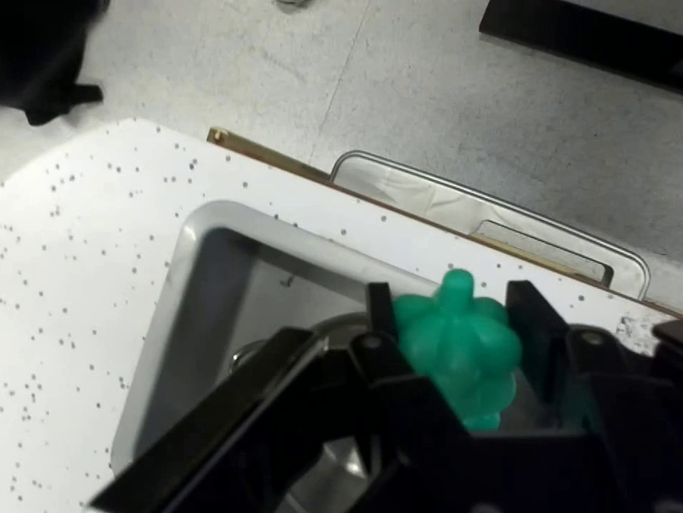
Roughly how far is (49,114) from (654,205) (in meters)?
1.009

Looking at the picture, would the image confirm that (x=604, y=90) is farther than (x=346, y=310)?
Yes

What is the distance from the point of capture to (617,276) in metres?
0.365

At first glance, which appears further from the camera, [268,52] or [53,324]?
[268,52]

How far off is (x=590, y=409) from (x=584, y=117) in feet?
2.551

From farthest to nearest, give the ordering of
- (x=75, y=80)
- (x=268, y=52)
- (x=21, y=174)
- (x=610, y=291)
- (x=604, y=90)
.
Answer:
(x=75, y=80) > (x=268, y=52) > (x=604, y=90) > (x=21, y=174) > (x=610, y=291)

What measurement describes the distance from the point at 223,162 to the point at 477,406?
20.3 cm

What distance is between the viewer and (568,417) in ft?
0.380

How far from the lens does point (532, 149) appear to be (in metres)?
0.783

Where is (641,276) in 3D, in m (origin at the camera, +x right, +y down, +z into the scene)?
(0.210, 0.014, 0.357)

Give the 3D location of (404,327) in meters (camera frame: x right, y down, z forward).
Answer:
(0.018, 0.020, 0.149)

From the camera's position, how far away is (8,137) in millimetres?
1010

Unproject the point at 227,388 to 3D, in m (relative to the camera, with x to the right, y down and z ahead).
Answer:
(-0.023, 0.027, 0.108)

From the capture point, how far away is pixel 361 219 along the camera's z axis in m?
0.276

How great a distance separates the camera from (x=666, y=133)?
2.416 ft

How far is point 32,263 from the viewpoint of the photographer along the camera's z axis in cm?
33.0

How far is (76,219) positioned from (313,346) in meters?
0.250

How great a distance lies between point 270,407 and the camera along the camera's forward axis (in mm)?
101

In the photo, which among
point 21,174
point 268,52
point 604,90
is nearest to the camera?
point 21,174

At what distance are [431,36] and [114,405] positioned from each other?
0.714 meters

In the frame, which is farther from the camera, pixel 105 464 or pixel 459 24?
pixel 459 24

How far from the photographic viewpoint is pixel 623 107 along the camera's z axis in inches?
29.50

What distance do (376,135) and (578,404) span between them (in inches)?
30.49
